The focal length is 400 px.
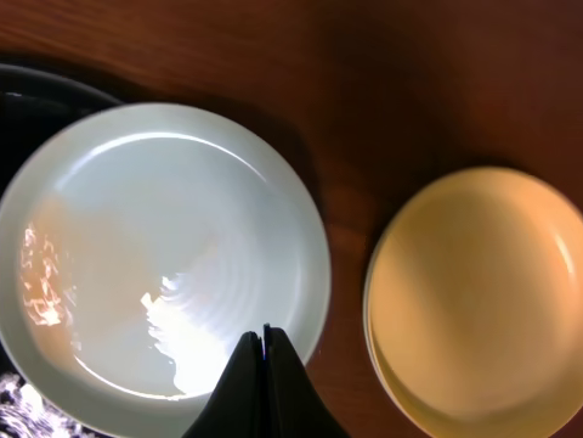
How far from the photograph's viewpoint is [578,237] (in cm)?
29.5

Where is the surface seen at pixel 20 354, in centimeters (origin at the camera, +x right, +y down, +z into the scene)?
(-15.3, 7.6, 20.7)

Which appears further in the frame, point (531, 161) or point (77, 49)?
point (531, 161)

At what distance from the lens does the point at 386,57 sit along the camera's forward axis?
284 millimetres

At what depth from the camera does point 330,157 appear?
0.272m

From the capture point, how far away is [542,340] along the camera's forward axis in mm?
305

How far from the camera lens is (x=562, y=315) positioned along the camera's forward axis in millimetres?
307

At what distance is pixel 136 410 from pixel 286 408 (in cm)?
20.8

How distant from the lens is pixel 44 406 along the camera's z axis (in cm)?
22.0

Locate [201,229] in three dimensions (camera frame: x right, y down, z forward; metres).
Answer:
(-0.057, 0.006, 0.241)

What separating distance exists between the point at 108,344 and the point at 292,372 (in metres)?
0.198

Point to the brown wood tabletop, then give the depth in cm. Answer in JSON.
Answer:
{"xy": [354, 73], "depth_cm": 27.8}

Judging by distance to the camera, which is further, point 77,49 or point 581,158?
point 581,158

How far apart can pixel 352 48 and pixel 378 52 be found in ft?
0.062

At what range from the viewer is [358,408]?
272 millimetres

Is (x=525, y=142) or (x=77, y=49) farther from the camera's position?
(x=525, y=142)

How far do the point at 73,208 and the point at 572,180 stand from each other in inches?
14.09

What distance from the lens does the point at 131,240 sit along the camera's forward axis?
23.3cm
